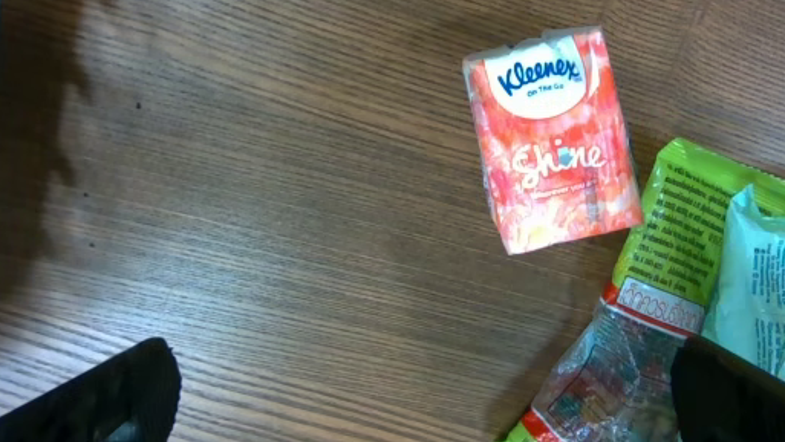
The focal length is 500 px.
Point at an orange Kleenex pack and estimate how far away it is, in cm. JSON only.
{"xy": [560, 187], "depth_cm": 18.0}
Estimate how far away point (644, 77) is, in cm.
20.5
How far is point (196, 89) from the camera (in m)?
0.201
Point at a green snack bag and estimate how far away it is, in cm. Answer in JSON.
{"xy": [599, 418], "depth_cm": 21.5}
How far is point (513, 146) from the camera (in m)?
0.178
